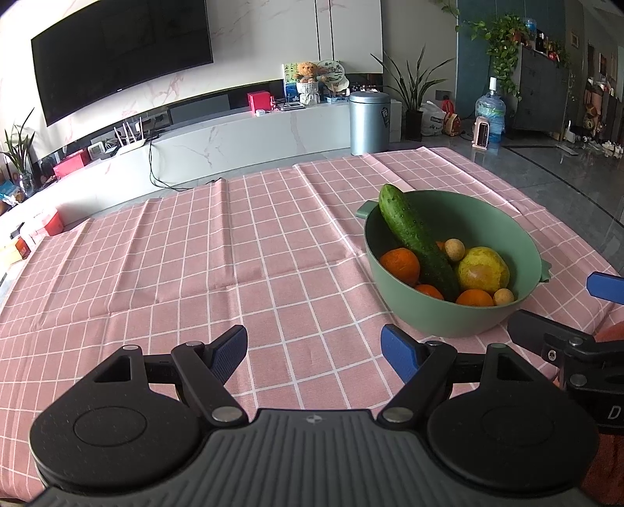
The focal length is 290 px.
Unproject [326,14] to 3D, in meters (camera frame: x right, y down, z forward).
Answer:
(0.086, -1.612, 1.392)

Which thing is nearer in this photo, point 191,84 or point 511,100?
point 191,84

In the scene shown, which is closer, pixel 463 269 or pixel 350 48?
pixel 463 269

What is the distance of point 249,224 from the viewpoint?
1.481 ft

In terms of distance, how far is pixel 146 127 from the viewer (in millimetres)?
1497

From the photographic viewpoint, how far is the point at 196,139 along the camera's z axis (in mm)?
1484

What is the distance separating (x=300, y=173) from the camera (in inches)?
22.87

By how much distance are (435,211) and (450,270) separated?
9.8 cm

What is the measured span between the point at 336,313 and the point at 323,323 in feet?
0.062

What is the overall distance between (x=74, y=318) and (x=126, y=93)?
1.738 metres

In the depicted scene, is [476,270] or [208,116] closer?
[476,270]

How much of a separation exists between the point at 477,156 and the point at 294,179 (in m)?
1.725

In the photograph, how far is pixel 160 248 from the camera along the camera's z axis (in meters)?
0.424

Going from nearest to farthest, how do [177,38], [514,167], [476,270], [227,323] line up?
[476,270] < [227,323] < [177,38] < [514,167]

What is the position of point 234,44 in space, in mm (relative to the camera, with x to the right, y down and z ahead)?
(-483, -1338, 1384)

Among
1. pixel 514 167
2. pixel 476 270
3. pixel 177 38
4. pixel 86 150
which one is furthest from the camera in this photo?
pixel 514 167

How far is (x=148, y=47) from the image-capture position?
113.0 cm

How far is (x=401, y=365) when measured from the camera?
0.108m

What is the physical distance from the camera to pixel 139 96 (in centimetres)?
138.0

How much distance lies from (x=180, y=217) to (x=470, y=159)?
1.854m

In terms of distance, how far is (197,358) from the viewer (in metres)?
0.086

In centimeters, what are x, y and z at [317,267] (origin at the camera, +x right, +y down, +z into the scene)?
(0.6, 0.9, 36.3)

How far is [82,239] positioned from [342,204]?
0.543 meters
